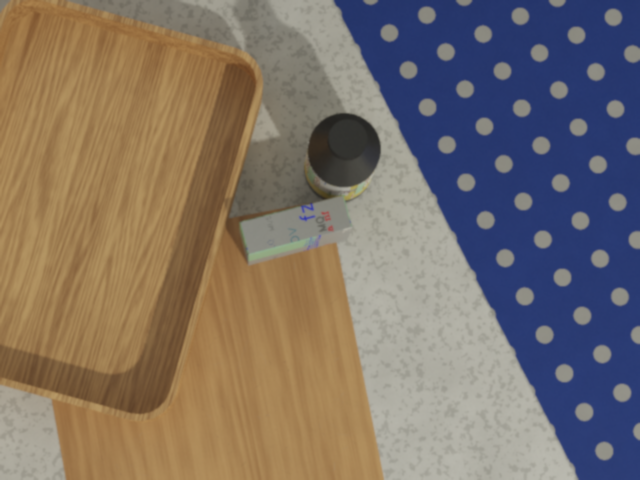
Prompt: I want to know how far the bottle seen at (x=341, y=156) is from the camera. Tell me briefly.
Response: 1.31 metres.

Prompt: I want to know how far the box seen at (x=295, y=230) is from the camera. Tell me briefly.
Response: 1.37 metres.

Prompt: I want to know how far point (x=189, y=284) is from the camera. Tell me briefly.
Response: 1.43 metres.

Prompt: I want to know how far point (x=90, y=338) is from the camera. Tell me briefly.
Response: 1.42 metres.

